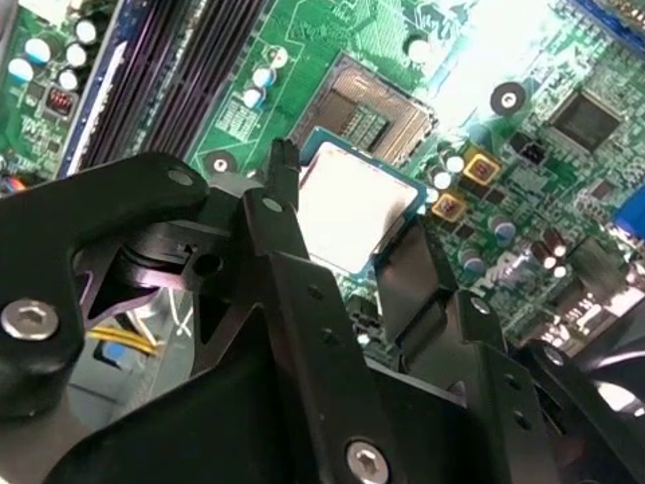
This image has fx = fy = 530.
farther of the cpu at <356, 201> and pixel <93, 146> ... Pixel <93, 146>
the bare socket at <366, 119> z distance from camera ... 189 mm
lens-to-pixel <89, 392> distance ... 276 mm
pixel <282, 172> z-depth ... 131 mm
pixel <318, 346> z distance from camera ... 77 mm
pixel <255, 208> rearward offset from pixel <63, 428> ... 43 mm
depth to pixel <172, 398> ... 67 mm
